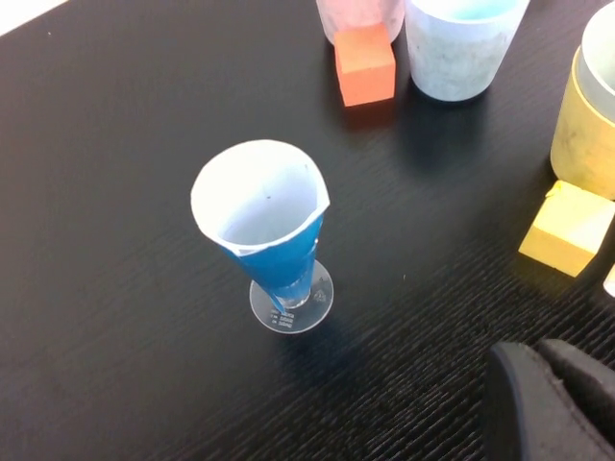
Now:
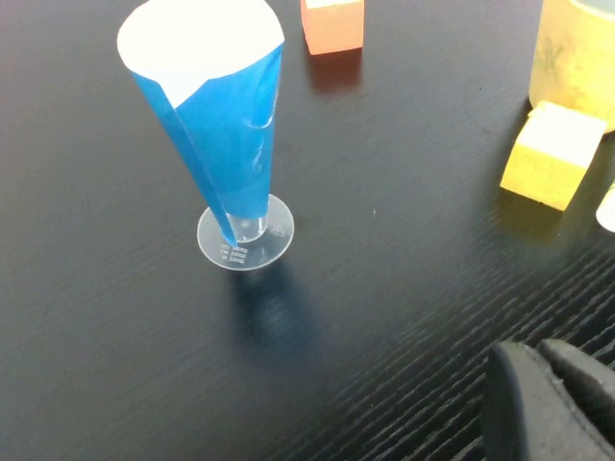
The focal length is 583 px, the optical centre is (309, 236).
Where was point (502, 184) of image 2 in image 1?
[520, 250]
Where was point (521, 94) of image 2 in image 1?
[543, 151]
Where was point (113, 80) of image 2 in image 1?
[166, 135]
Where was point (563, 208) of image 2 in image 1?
[575, 275]
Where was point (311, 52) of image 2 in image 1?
[346, 104]
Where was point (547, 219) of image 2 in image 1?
[560, 285]
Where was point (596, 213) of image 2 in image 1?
[603, 284]
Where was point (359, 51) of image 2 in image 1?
[391, 101]
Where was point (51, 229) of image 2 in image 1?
[126, 291]
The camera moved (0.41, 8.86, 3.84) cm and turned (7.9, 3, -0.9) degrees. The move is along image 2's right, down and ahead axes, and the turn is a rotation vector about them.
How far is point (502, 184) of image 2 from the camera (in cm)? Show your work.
Match in image 1: (520, 250)
Lens distortion: small
Without the rotation = (520, 250) rotated by (-7.9, -3, 0.9) degrees = (488, 333)
Shift in y = 333 − 184 = 149 px
Pixels from centre = 333 − 236 = 97 px
Depth = (focal length × move down − pixels from centre × move ahead) / shift = (583 × 8.86 − 97 × 3.84) / 149 = (5165.38 − 372.48) / 149 = 4792.9 / 149 = 32.2 cm
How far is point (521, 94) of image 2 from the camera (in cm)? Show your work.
Match in image 1: (543, 151)
Lens distortion: small
Without the rotation = (543, 151) rotated by (-7.9, -3, 0.9) degrees = (507, 236)
Shift in y = 236 − 94 = 142 px
Pixels from centre = 236 − 236 = 0 px
Depth = (focal length × move down − pixels from centre × move ahead) / shift = (583 × 8.86 − 0 × 3.84) / 142 = (5165.38 − 0) / 142 = 5165.38 / 142 = 36.4 cm
